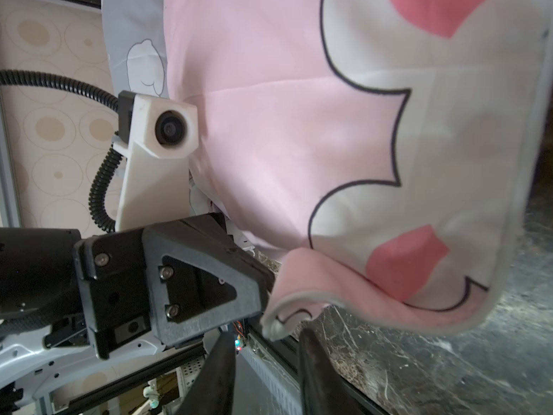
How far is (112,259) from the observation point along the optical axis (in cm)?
13.0

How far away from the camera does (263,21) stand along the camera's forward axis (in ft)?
0.334

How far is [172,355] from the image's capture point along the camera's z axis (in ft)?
2.247

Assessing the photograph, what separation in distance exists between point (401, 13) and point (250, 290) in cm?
11.2

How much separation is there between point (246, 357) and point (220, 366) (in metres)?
0.467

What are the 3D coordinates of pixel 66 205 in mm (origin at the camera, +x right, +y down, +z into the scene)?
(-535, -6, 580)

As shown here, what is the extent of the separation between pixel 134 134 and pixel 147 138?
0.038 ft

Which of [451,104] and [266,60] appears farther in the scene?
[266,60]

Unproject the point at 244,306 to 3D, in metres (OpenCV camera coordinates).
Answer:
(-0.016, 0.045, 0.115)

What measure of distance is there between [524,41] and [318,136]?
0.189 ft

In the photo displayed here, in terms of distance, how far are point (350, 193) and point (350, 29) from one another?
2.01 inches

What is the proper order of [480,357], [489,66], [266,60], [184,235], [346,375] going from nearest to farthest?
[489,66] < [266,60] < [184,235] < [480,357] < [346,375]

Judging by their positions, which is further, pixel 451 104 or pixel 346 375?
pixel 346 375

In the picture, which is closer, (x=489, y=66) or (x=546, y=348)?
(x=489, y=66)

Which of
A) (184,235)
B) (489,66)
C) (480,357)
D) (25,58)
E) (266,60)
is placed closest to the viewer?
(489,66)

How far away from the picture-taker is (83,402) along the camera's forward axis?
56.3cm

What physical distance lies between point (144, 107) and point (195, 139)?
0.033 metres

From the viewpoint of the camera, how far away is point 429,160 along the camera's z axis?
0.077m

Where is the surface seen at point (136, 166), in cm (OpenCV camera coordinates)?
(-8.8, -2.4, 14.5)

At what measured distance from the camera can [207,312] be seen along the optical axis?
0.416 ft

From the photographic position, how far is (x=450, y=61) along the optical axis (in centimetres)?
6.9

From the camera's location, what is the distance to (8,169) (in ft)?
1.689

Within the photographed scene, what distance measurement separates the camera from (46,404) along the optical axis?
0.515 meters
